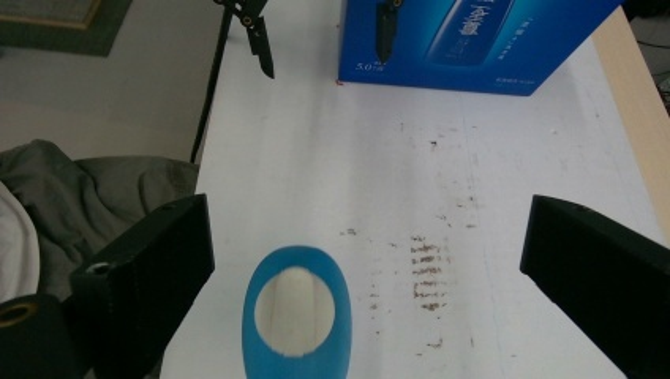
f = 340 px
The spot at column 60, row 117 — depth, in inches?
44

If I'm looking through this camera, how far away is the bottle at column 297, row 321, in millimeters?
133

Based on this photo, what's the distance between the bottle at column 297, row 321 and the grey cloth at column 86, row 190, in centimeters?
42

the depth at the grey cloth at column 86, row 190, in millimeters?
423

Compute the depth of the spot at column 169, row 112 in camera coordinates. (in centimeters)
114

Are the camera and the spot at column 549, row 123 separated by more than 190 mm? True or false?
True.

